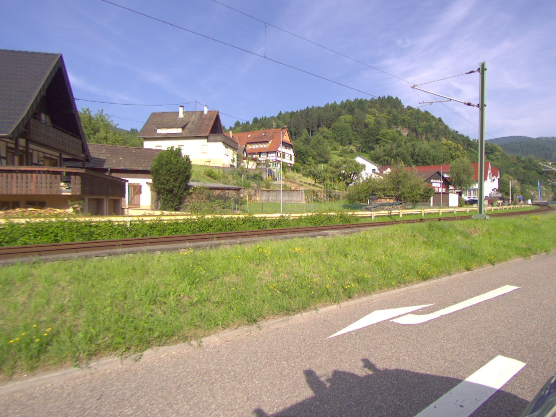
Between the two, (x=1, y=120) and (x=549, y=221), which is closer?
(x=1, y=120)

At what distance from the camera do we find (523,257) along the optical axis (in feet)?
33.2

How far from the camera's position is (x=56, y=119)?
23.0 meters

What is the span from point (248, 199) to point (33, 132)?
24.8 meters

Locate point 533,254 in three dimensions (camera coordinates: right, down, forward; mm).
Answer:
(8070, 1386, 10684)

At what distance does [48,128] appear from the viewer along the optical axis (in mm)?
19269

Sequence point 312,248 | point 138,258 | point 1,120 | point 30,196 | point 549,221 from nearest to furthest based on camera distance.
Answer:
point 138,258, point 312,248, point 1,120, point 30,196, point 549,221

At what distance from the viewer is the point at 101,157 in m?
28.5

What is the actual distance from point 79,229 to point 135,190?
63.2 feet

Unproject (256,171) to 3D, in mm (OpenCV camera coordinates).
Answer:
(-3174, -5222, 50955)

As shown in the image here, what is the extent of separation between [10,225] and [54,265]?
731cm

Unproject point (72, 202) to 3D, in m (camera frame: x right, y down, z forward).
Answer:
(-10.15, -0.30, 17.32)

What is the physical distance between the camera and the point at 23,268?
4.80 meters

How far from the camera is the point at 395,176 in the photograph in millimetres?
46226

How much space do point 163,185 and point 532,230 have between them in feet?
76.3

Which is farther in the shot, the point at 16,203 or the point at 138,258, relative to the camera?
the point at 16,203

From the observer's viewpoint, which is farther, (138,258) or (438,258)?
(438,258)

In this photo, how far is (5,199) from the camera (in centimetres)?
1734

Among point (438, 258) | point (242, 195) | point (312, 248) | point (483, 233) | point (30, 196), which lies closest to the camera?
point (312, 248)

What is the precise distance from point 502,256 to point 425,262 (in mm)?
3334

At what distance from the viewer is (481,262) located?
28.0 feet

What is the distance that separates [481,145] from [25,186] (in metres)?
21.5

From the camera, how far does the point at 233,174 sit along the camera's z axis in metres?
44.9
